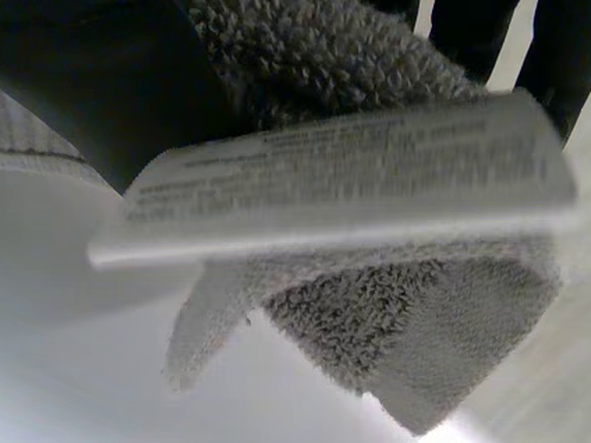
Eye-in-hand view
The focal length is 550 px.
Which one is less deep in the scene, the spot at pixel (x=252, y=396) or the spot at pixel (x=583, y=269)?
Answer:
the spot at pixel (x=252, y=396)
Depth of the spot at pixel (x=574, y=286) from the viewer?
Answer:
488 millimetres
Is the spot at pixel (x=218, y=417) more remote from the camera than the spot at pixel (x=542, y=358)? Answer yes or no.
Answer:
no
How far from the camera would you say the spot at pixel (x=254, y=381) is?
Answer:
384 millimetres
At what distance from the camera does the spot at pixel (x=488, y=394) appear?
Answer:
525 millimetres
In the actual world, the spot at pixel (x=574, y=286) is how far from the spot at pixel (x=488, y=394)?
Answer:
134 millimetres
